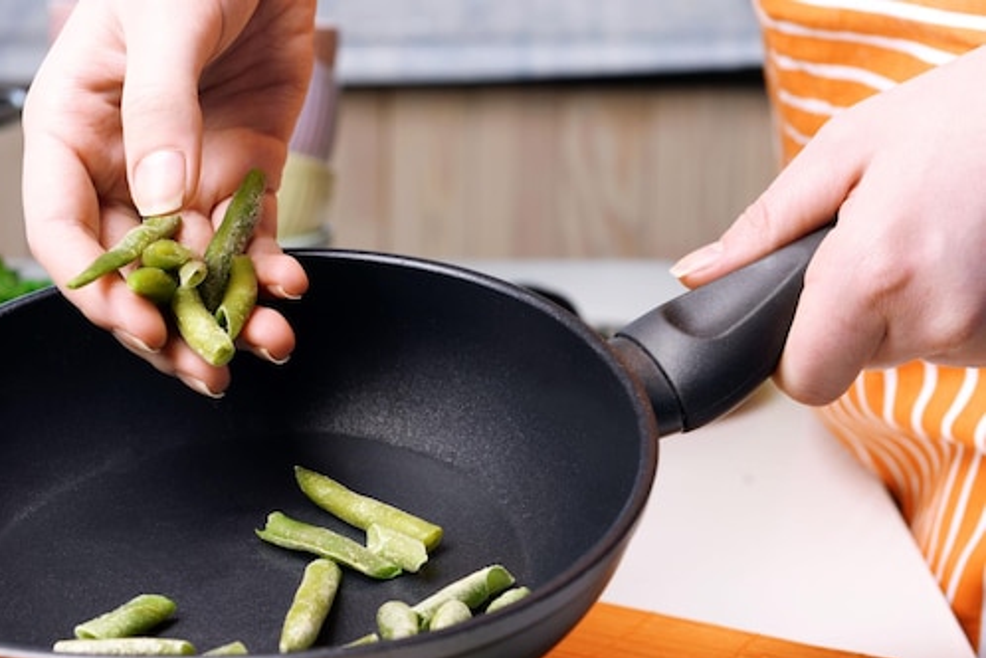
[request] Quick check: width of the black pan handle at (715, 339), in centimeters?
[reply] The breadth of the black pan handle at (715, 339) is about 3.5 cm.
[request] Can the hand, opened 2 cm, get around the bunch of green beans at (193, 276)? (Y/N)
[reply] N
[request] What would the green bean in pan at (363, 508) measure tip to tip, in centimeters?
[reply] The overall length of the green bean in pan at (363, 508) works out to 4.8 cm.
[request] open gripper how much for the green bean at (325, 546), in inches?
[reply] The width across the green bean at (325, 546) works out to 0.4 in.
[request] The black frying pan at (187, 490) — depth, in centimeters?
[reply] Looking through the camera, the black frying pan at (187, 490) is about 76.0 cm away.
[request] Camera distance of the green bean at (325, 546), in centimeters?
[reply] The green bean at (325, 546) appears at a camera distance of 71.7 cm.
